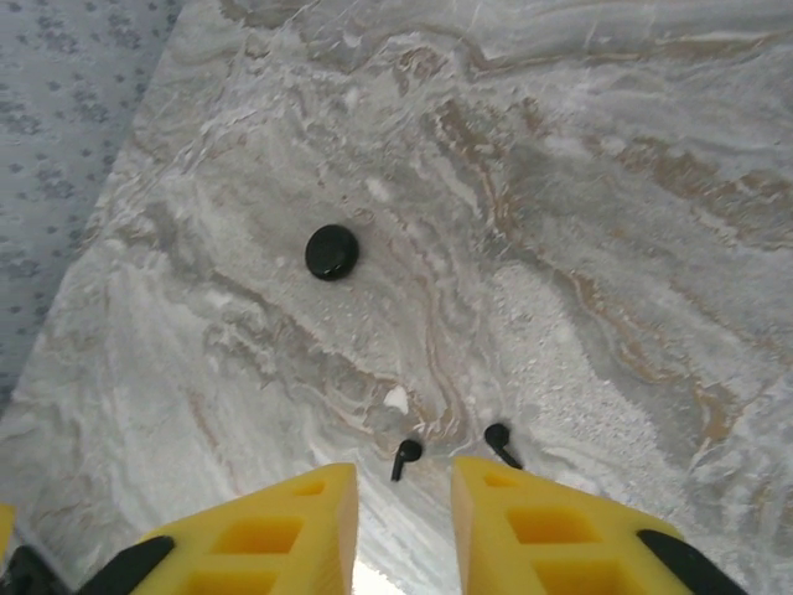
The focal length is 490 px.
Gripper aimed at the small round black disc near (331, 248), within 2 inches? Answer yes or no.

no

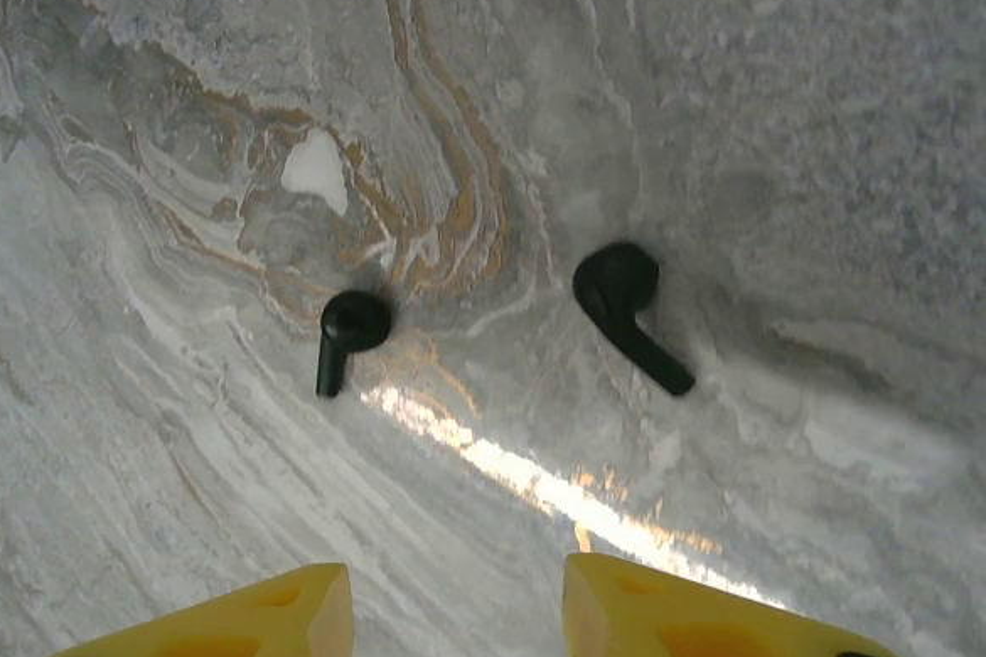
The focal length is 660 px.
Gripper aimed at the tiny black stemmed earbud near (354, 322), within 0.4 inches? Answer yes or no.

no

